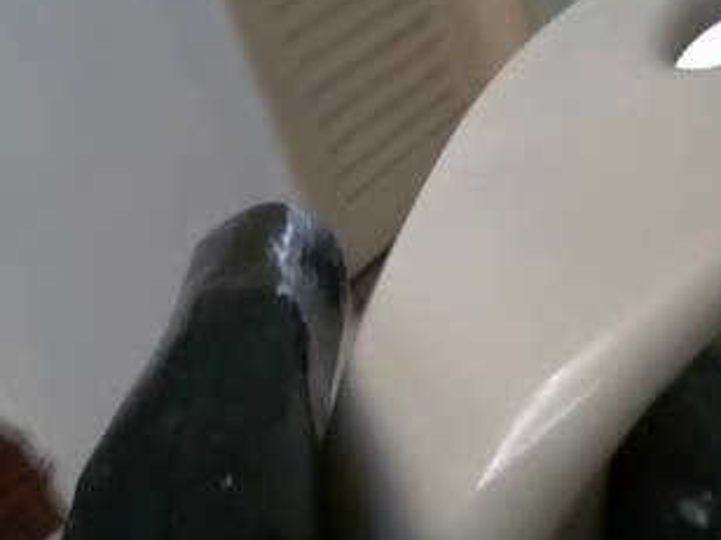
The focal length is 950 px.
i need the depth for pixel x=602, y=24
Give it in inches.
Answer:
around 2.9 inches
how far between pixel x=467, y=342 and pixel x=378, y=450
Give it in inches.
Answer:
around 0.4 inches
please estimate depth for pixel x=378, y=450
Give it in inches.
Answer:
around 2.5 inches
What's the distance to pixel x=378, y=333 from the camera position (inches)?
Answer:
around 2.7 inches
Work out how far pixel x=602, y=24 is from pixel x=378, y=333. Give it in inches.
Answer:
around 1.2 inches
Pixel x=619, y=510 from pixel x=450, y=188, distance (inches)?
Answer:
around 1.0 inches
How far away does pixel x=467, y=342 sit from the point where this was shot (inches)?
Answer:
around 2.5 inches
